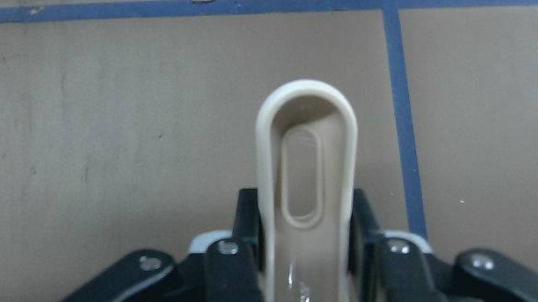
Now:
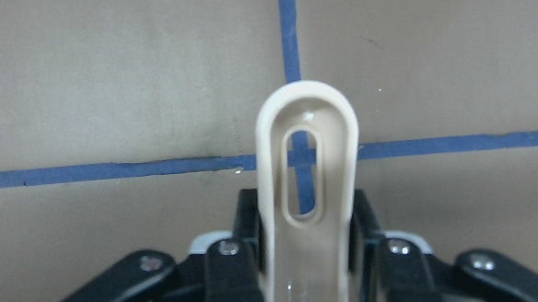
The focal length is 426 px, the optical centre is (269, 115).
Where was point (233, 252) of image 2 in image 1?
on the gripper
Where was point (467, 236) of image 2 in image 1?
[154, 107]
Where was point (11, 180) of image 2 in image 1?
out of view
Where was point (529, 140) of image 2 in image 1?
[233, 9]
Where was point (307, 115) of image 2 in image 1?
moved
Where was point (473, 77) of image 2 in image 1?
out of view
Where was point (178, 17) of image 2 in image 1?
out of view
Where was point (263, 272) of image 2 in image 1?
moved
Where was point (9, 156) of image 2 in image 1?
out of view
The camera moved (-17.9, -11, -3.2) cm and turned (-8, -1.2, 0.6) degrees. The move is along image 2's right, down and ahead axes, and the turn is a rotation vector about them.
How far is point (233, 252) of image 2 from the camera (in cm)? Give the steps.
In image 1: it moves with the camera, so can't triangulate
Estimated depth: about 10.5 cm
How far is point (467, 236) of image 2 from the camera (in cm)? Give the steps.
In image 1: (154, 107)
Lens distortion: small
Corrected for the turn = (154, 107) rotated by (8, 1.2, -0.6) degrees = (162, 48)
Shift in x = 162 - 467 = -305 px
Pixels from centre = 162 - 269 = -107 px
Depth = (focal length * move right - pixels from centre * move ahead) / shift = (426 * (-17.9) - (-107) * (-3.2)) / (-305) = (-7625.4 - 342.4) / (-305) = -7967.8 / (-305) = 26.1 cm
